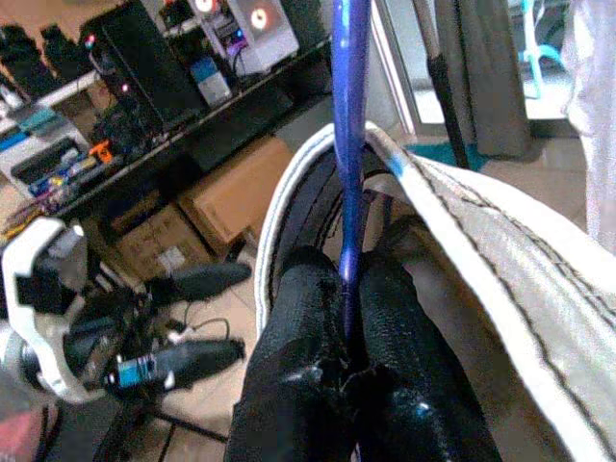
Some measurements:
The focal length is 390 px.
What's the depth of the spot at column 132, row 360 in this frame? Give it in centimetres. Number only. 23.0
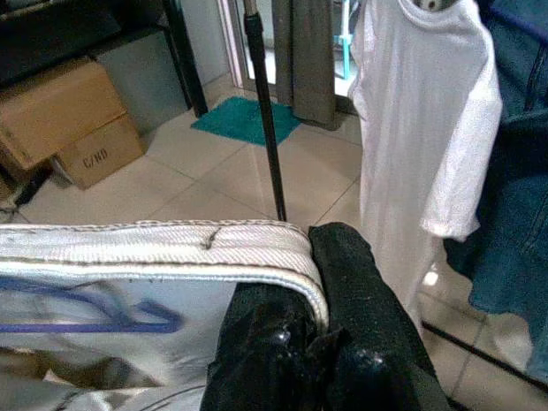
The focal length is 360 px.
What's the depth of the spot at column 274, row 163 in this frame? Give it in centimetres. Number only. 76.1
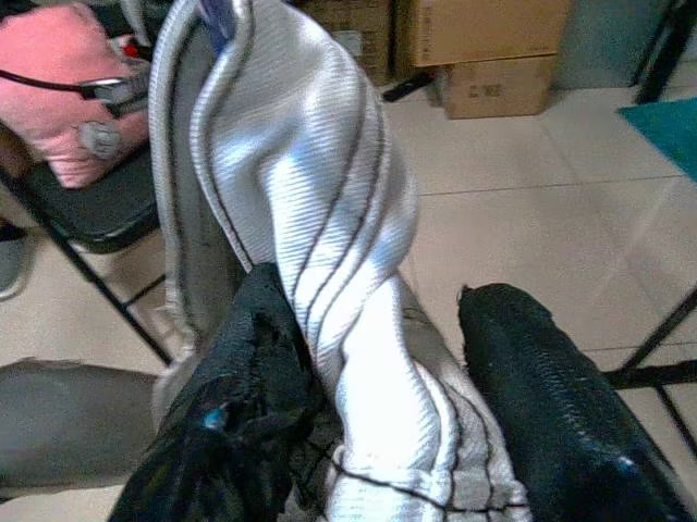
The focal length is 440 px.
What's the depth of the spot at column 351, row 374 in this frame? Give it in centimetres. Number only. 6.6
